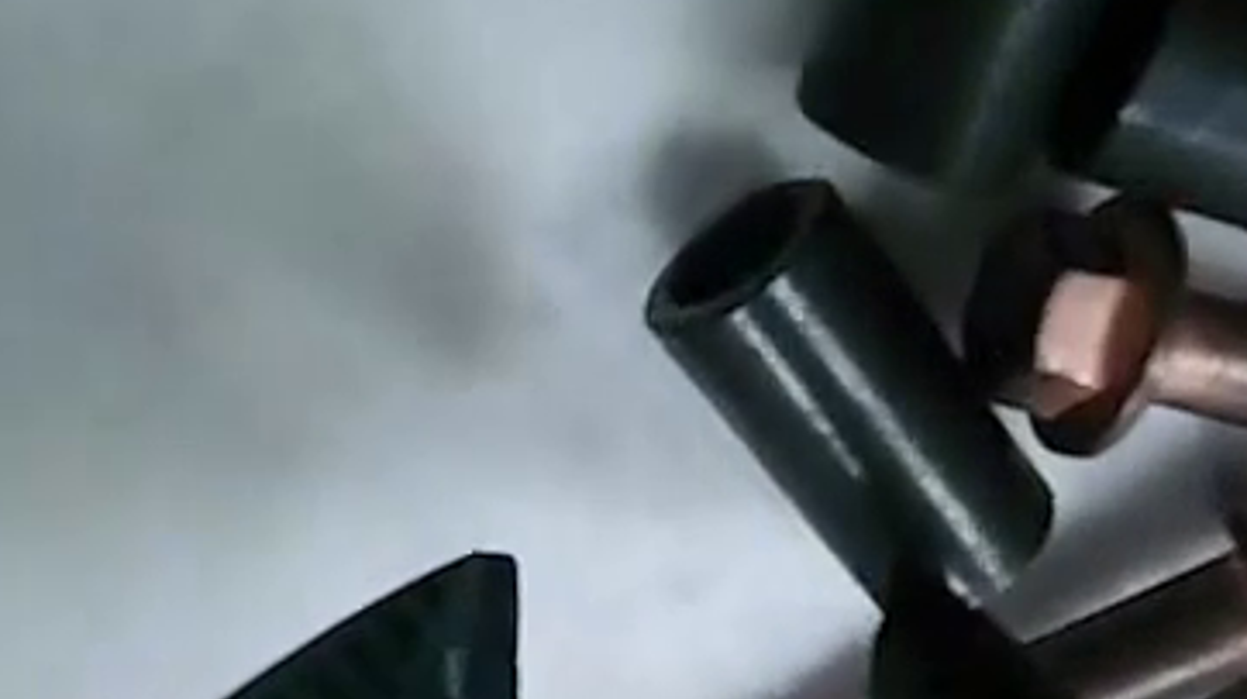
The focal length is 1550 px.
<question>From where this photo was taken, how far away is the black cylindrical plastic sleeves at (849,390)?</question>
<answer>around 12.0 cm</answer>
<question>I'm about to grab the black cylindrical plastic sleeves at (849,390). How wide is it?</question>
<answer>around 1.8 cm</answer>
